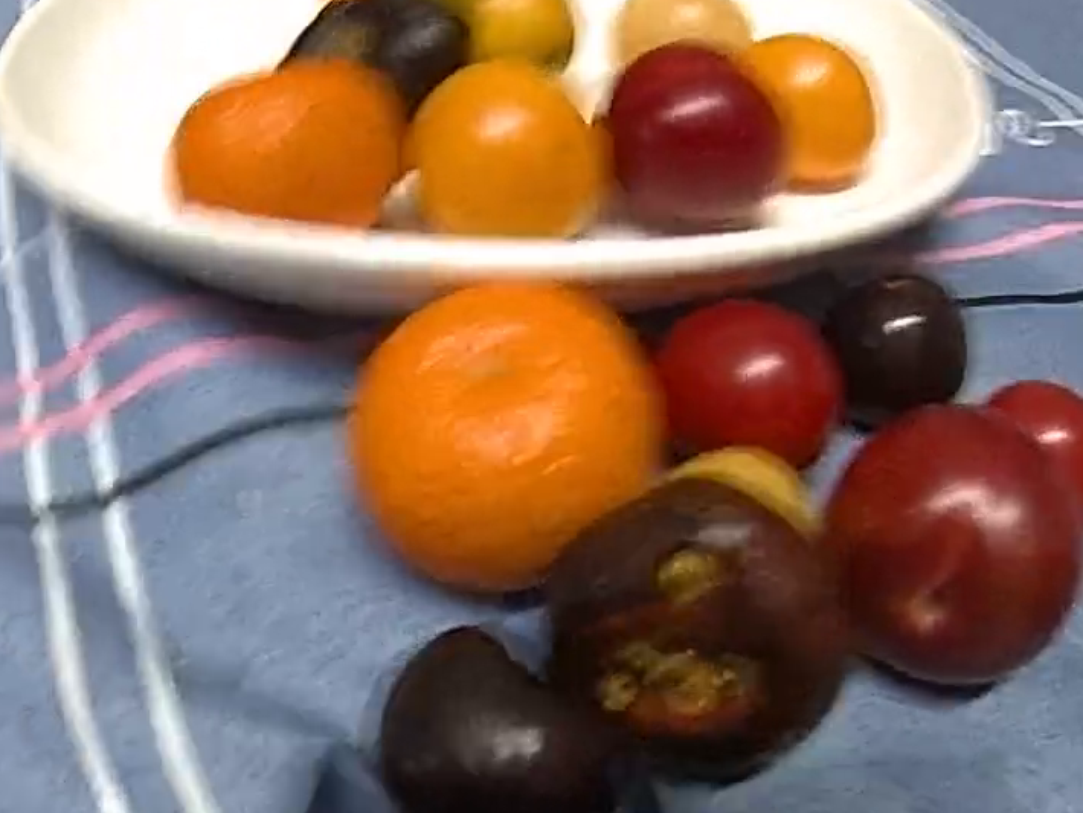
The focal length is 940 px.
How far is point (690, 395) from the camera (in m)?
0.139
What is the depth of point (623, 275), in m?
0.138
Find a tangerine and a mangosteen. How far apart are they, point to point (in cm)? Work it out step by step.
Tangerine: at (504, 433), depth ≈ 12.3 cm
Mangosteen: at (694, 639), depth ≈ 10.8 cm
Difference across the image ≈ 3.4 cm
Depth difference = 12.3 - 10.8 = 1.5 cm
Straight-line distance = sqrt(difference across the image^2 + depth difference^2) = sqrt(3.4^2 + 1.5^2) = 3.7 cm
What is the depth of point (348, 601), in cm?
14.3
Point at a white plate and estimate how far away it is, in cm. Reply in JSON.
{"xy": [115, 67], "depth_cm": 22.1}
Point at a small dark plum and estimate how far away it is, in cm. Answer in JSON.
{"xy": [488, 746], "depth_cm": 10.8}
